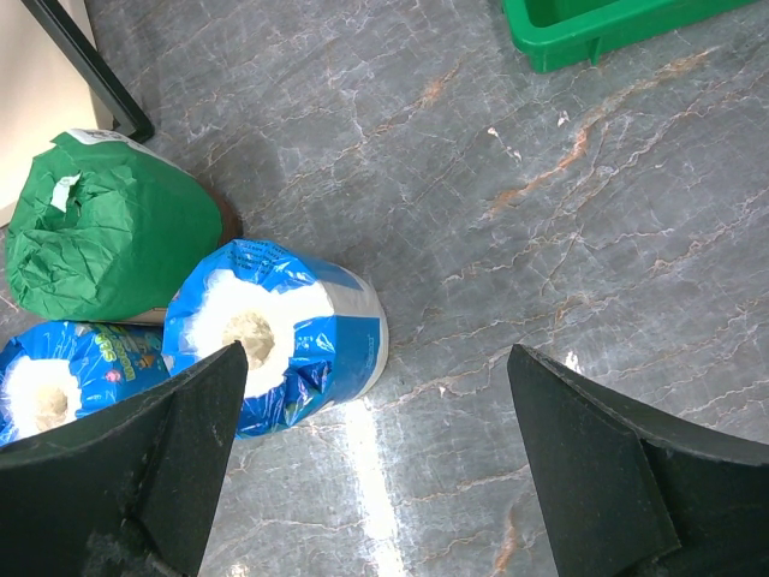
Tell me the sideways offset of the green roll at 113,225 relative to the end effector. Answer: left by 156 mm
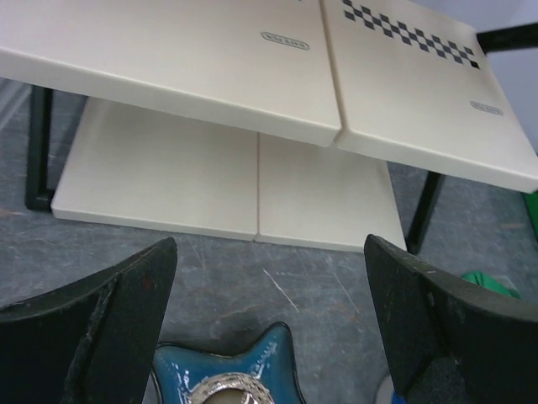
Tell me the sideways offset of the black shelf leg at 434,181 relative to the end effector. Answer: right by 238 mm
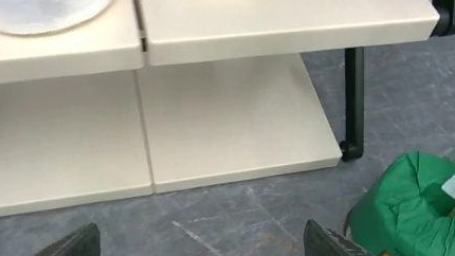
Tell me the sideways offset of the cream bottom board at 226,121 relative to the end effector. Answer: right by 28 mm
